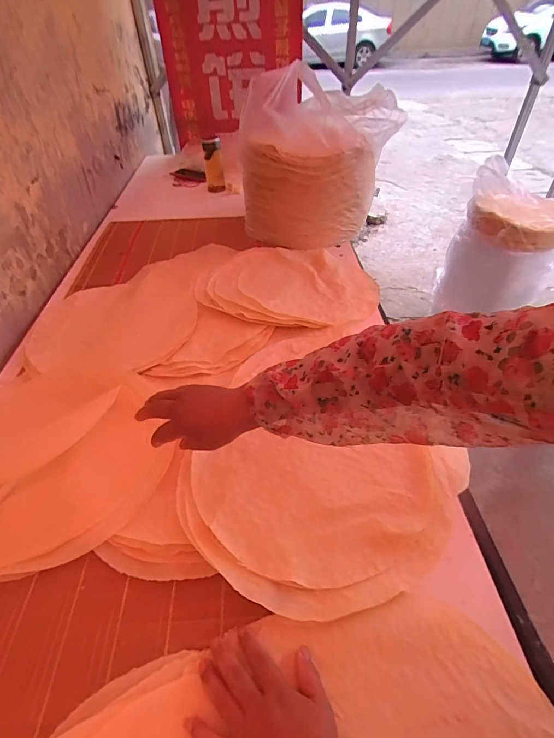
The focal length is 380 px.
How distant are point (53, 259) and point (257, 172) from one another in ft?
2.05

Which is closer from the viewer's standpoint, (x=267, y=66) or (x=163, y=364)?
(x=163, y=364)

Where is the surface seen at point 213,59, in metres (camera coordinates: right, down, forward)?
(-0.330, -1.609, 1.954)

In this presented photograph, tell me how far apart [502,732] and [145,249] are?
1237 mm

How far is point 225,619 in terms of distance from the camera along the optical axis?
0.44 m

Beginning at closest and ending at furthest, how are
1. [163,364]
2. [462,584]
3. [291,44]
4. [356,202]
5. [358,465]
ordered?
[462,584] < [358,465] < [163,364] < [356,202] < [291,44]

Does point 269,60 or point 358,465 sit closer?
point 358,465

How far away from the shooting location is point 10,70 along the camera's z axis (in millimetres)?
938

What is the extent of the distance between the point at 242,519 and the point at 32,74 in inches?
51.10

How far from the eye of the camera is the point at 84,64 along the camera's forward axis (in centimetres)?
137.7

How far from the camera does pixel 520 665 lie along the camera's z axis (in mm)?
410

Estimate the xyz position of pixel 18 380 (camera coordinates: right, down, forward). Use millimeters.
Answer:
(-504, 23, 735)

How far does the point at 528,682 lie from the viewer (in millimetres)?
400

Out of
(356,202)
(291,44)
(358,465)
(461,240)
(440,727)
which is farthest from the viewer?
(291,44)

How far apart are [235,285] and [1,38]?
2.720 ft

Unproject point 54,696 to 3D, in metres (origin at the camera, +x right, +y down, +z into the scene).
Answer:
(-0.235, 0.347, 0.399)

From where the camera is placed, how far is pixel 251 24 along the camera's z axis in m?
1.99

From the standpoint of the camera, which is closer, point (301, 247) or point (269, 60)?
point (301, 247)

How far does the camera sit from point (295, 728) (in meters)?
0.34

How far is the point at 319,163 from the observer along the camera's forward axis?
98.1 cm

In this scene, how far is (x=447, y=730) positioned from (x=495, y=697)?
63mm

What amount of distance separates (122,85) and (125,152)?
15.54 inches

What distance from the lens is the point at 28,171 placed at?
38.45 inches
